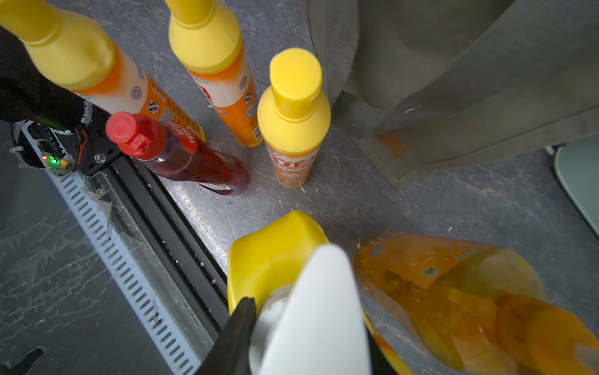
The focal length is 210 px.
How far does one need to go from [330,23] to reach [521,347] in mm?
231

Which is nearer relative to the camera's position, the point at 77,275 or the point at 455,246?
the point at 455,246

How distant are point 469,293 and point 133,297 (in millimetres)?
412

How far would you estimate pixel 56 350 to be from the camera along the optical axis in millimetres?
305

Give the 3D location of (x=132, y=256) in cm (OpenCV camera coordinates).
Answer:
(-24.9, 10.0, 32.3)

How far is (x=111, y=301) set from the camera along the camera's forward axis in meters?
0.314

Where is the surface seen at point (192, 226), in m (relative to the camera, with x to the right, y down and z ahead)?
(-0.160, 0.059, 0.333)

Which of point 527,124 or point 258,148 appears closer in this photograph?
point 527,124

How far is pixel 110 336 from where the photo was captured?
30.8 cm

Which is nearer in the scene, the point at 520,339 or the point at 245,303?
the point at 245,303

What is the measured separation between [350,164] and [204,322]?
0.321 metres

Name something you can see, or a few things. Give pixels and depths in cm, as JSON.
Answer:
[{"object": "big yellow bottle", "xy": [268, 257], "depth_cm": 12.1}, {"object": "squat red bottle", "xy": [182, 153], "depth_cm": 17.7}, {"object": "amber orange-pump bottle", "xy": [453, 292], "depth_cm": 15.0}]

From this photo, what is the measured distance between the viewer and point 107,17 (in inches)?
14.93

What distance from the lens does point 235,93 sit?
19.8cm

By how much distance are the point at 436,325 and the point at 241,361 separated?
15.0cm

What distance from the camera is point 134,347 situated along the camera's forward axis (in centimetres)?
30.7

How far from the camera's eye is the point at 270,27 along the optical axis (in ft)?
1.243

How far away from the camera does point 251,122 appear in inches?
10.34
